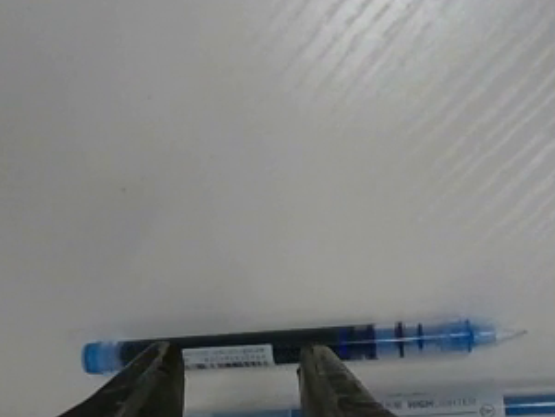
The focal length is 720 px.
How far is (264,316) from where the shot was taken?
199mm

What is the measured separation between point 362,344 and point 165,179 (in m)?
0.071

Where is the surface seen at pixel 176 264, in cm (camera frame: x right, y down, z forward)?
(-2.9, 1.6, 20.4)

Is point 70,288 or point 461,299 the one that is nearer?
point 461,299

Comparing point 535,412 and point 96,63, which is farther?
point 96,63

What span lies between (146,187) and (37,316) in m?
0.053

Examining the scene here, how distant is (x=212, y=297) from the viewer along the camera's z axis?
202mm

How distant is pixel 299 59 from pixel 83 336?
0.101 m

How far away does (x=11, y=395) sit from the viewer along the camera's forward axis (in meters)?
0.218

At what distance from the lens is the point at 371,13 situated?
0.620 ft

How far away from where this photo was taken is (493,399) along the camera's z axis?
0.187 m

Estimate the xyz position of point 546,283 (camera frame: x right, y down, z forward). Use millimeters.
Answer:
(68, 19, 183)

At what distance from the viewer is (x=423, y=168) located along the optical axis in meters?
0.188

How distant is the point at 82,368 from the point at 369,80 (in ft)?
0.386

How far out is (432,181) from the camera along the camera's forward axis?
0.616 ft

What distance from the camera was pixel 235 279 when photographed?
20.1 cm

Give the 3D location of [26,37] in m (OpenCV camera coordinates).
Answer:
(-0.072, -0.048, 0.210)

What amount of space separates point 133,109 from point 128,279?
0.048m

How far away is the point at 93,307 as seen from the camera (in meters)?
0.211

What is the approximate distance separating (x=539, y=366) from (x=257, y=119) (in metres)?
0.098

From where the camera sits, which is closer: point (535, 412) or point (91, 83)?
point (535, 412)
